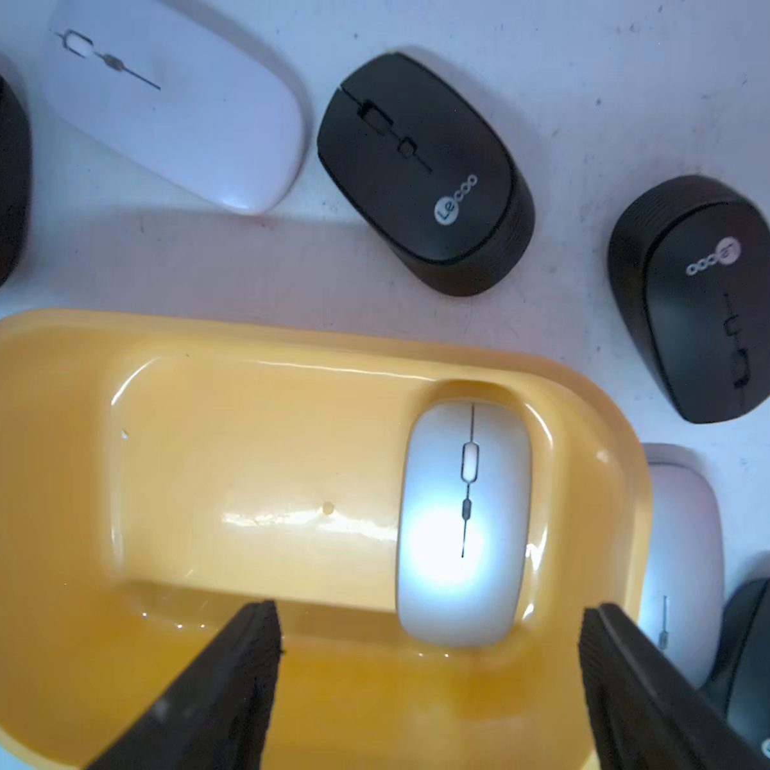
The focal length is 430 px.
Q1. Moving forward 0.16 m, would the gripper's fingertips go farther than the white mouse at (461, 554)?
Options: No | Yes
A1. Yes

Q2. Would moving right or moving left take the gripper away from the black mouse at (414, 156)?
Options: right | left
A2. right

Q3. Answer down or up: on screen, which way is the white mouse at (461, 554) from the black mouse at (414, 156)?
Options: up | down
A3. down

